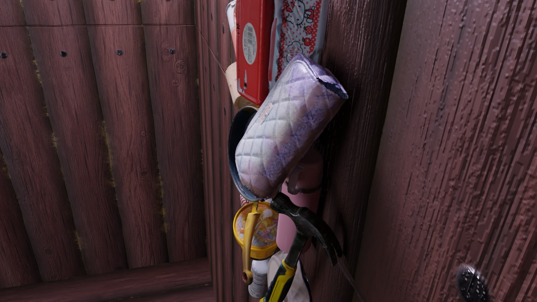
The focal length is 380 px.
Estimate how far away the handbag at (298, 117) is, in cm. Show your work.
Edge pixels: (328, 69), (242, 183)
Physical size ≈ 20.8 cm
Apparent size = √((328 − 242)² + (183 − 69)²) = 143 px
Distance from the camera = focal length × physical size / apparent size = 380 × 20.8 / 143 = 55.3 cm
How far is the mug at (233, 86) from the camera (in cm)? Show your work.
Edge pixels: (233, 62), (257, 108)
Physical size ≈ 13.2 cm
Apparent size = √((257 − 233)² + (108 − 62)²) = 52 px
Distance from the camera = focal length × physical size / apparent size = 380 × 13.2 / 52 = 96.5 cm
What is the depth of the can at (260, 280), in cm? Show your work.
Edge pixels: (260, 260), (256, 298)
Physical size ≈ 10.6 cm
Apparent size = √((260 − 256)² + (298 − 260)²) = 38 px
Distance from the camera = focal length × physical size / apparent size = 380 × 10.6 / 38 = 106.0 cm
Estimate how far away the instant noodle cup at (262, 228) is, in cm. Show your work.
Edge pixels: (259, 201), (259, 260)
Physical size ≈ 13.6 cm
Apparent size = 260 − 201 = 59 px
Distance from the camera = focal length × physical size / apparent size = 380 × 13.6 / 59 = 87.6 cm
